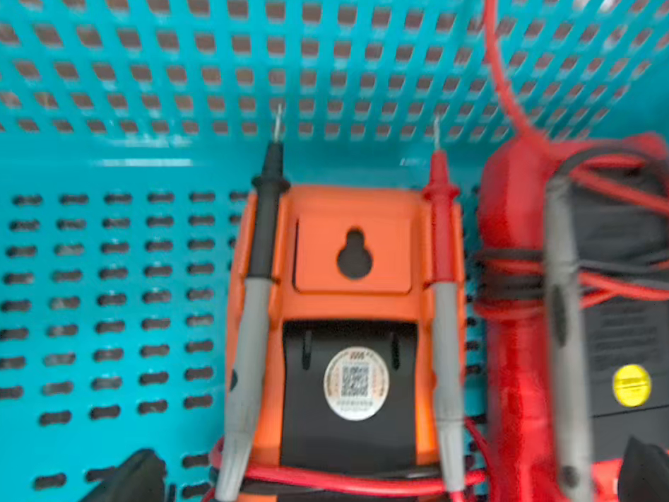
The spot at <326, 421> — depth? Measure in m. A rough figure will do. 0.15 m
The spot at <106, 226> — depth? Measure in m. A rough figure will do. 0.19 m
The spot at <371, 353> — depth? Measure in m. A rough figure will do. 0.16 m
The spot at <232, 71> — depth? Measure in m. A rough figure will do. 0.16 m
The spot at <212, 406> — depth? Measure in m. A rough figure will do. 0.19 m
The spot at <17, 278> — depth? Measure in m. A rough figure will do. 0.19 m
